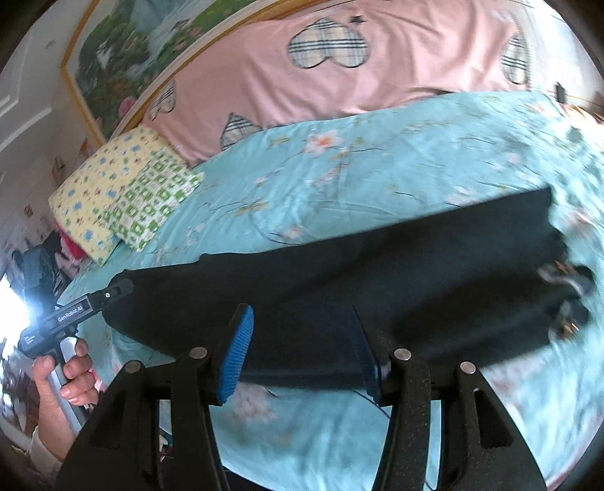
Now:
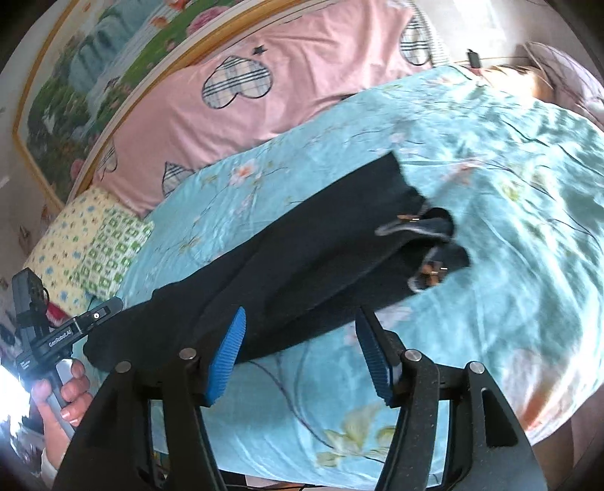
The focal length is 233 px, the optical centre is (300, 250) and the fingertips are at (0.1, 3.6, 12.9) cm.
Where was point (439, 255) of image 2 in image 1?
[571, 311]
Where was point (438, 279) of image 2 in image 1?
[567, 336]
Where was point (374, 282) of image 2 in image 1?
[525, 326]
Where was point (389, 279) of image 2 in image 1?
[535, 326]
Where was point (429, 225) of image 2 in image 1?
[582, 284]
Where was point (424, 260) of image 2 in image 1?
[560, 313]
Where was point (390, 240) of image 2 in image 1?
[549, 286]
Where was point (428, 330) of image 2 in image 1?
[552, 385]
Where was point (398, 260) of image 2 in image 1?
[544, 307]
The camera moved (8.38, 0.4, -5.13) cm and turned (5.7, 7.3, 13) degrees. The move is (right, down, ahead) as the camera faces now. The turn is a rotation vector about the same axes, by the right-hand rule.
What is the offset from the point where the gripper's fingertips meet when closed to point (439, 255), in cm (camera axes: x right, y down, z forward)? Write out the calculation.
Same point in image 1: (571, 311)
Lens distortion: too large to triangulate
Depth by eye ≈ 13.4 cm
Right of the camera ≈ 9.2 cm
Down from the camera ≈ 0.4 cm
Offset = (right, down, depth) - fingertips = (9.2, 0.4, 13.4) - (0.1, 3.6, 12.9) = (9.1, -3.2, 0.5) cm
Between the fingers? no
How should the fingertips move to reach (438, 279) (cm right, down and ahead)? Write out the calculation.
Same point in image 1: (567, 336)
Lens distortion: too large to triangulate
Depth by eye ≈ 12.9 cm
Right of the camera ≈ 8.8 cm
Down from the camera ≈ 1.9 cm
Offset = (right, down, depth) - fingertips = (8.8, 1.9, 12.9) - (0.1, 3.6, 12.9) = (8.7, -1.7, 0.0) cm
Between the fingers? no
